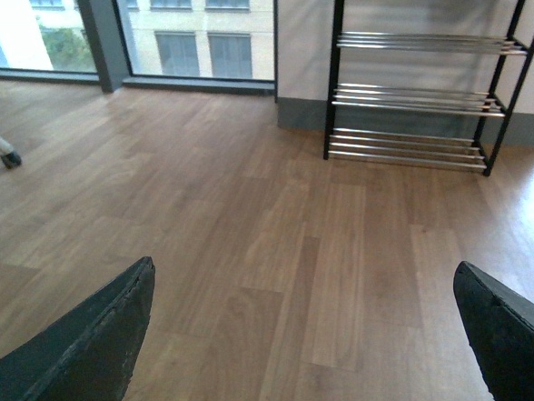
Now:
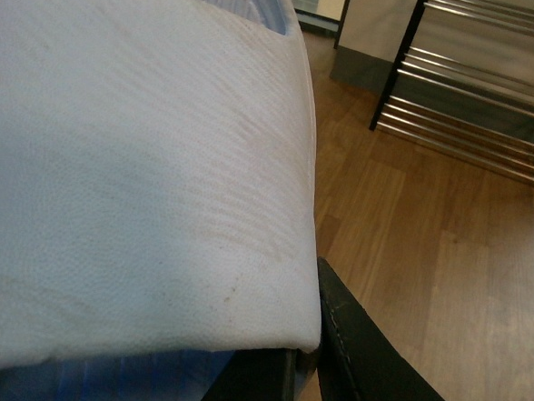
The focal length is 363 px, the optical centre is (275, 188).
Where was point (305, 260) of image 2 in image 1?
moved
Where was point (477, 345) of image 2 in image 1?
hidden
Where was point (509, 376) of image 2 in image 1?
out of view
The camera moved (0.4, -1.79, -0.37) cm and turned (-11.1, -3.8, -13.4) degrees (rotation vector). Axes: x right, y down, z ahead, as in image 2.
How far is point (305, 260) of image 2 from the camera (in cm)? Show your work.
Same point in image 1: it moved, so can't triangulate
Estimated depth ~ 7.5 cm
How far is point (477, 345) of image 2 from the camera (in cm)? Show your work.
Same point in image 1: hidden, so can't triangulate
Estimated depth ~ 57.9 cm
